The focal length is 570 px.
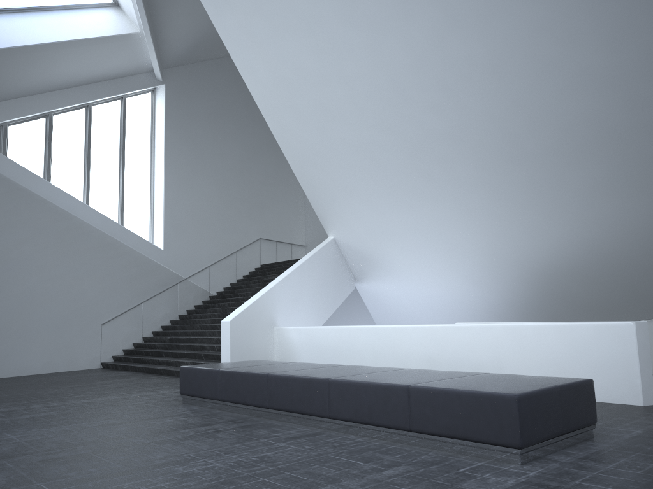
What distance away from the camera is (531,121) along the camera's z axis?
9.15 metres

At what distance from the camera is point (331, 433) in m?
6.13

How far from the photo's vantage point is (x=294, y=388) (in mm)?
6750

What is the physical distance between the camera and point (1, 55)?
43.7 ft

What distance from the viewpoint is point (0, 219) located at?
14.5m

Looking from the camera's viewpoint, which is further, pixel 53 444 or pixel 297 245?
pixel 297 245

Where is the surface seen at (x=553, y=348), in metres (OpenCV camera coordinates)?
(3.33, 1.53, 8.29)

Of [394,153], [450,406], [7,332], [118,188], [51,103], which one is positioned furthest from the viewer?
[118,188]

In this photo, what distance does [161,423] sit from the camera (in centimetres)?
706

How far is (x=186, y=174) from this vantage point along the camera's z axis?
799 inches

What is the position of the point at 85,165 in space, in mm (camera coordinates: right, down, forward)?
(-7434, -2445, 17417)

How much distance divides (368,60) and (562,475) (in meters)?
7.99

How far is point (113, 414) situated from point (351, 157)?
305 inches

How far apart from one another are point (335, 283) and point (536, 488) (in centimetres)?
1309

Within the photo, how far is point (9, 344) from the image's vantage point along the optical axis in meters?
14.4

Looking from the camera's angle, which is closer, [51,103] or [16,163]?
[16,163]

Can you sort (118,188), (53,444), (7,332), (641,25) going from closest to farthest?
1. (53,444)
2. (641,25)
3. (7,332)
4. (118,188)

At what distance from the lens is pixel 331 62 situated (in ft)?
36.2

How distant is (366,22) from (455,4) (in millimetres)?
1812

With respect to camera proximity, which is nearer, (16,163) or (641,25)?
(641,25)

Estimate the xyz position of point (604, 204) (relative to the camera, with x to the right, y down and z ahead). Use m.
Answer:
(4.69, -0.68, 9.56)

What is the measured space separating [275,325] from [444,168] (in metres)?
5.40

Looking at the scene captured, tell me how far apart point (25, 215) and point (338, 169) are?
8.48m
